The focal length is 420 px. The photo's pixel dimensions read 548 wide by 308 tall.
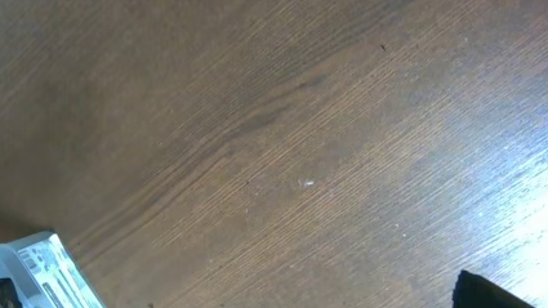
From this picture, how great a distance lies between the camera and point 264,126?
355 millimetres

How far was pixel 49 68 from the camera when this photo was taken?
1.198 feet

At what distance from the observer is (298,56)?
1.146 feet

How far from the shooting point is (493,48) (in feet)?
1.114

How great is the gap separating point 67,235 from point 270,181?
199mm

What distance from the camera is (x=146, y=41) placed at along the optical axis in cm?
35.7

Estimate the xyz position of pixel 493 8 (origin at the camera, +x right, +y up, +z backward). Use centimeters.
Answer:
(16.4, 11.1, -33.7)

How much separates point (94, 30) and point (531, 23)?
1.163ft

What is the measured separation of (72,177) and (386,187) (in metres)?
0.277

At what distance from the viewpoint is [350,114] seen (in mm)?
350

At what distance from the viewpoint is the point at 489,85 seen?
1.120 ft

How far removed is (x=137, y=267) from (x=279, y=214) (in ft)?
0.458

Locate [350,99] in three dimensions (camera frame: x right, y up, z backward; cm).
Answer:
(6.0, 4.4, -34.9)

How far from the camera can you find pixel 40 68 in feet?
1.200

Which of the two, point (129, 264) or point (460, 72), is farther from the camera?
point (129, 264)

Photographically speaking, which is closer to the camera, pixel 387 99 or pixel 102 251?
pixel 387 99

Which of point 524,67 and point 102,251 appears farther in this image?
point 102,251

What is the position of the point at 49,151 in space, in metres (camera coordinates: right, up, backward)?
(-0.211, 0.002, -0.371)

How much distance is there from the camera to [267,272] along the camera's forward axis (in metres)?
0.363

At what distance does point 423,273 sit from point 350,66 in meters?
0.178

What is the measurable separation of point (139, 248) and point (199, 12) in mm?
216
